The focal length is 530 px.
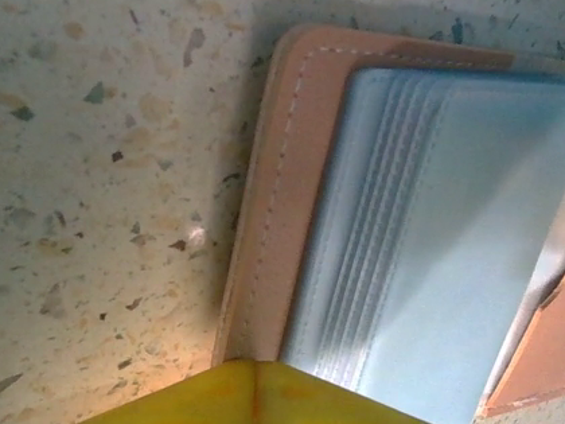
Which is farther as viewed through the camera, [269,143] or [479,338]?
[479,338]

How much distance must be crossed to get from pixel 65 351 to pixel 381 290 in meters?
0.054

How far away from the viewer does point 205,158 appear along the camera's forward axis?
0.075 m

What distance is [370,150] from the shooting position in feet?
0.269

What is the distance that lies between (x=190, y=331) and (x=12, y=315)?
30 millimetres

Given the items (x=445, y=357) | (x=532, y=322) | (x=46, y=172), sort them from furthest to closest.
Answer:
(x=532, y=322) → (x=445, y=357) → (x=46, y=172)

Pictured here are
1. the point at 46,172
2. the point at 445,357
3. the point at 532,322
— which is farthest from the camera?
the point at 532,322

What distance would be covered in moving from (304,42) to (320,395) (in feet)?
0.164

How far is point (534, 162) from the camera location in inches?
4.16

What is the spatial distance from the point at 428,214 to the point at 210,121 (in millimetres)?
43

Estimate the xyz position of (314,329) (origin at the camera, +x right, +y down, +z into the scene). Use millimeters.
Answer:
(5, 21, 94)

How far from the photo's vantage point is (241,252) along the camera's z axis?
8.2cm

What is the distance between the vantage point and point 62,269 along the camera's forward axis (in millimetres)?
68

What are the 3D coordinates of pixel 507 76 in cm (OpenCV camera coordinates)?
(4.1, -2.5, 9.8)

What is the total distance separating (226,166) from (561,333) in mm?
131

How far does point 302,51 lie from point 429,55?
2.7 cm

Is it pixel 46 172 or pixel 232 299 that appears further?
pixel 232 299

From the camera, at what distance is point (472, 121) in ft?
0.292

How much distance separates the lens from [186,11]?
0.063 meters

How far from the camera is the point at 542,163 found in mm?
108

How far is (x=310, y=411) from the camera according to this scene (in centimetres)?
7.2

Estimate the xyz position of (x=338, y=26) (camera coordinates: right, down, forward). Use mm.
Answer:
(8, -28, 79)

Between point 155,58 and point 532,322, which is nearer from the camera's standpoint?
point 155,58
